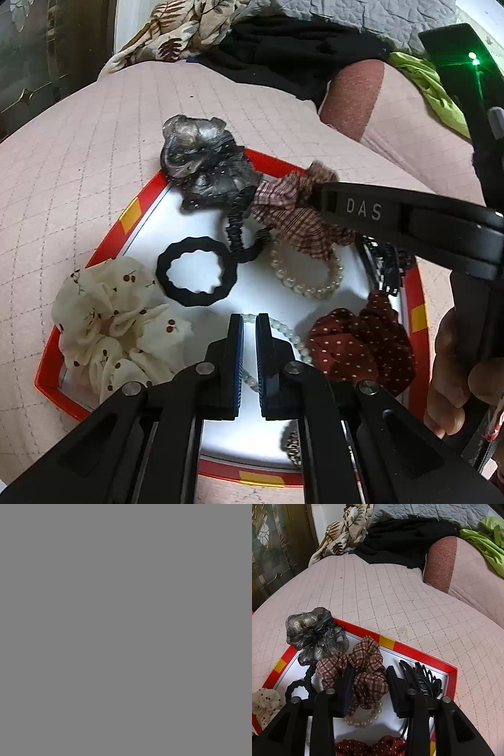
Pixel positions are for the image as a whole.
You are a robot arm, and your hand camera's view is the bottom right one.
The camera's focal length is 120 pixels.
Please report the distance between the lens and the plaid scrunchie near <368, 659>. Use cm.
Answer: Somewhere near 12.2 centimetres.
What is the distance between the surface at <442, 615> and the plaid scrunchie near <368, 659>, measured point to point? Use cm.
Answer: roughly 23.2 centimetres
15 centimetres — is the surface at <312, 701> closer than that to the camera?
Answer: Yes
